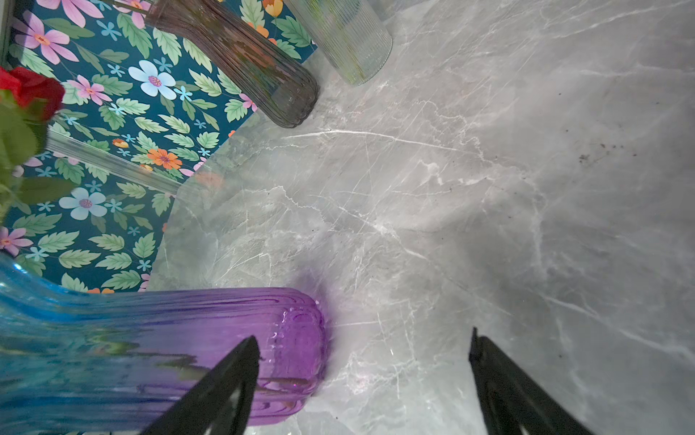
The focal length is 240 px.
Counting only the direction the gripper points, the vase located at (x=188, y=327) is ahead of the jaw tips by 6 centimeters.
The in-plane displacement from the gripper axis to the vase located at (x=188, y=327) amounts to 12 centimeters to the left and 6 centimeters down.
